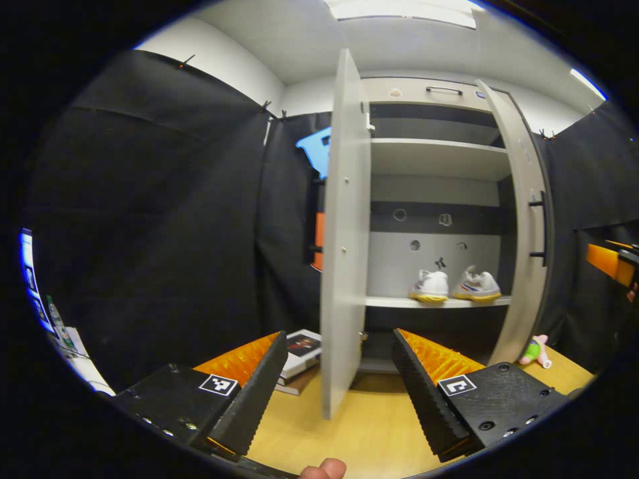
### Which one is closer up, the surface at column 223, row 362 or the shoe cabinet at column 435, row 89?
the surface at column 223, row 362

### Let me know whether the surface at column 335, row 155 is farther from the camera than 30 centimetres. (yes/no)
no

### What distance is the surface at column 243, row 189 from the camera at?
88.4 centimetres

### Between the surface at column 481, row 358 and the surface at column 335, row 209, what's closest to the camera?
the surface at column 335, row 209

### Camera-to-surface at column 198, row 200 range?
68.5 centimetres

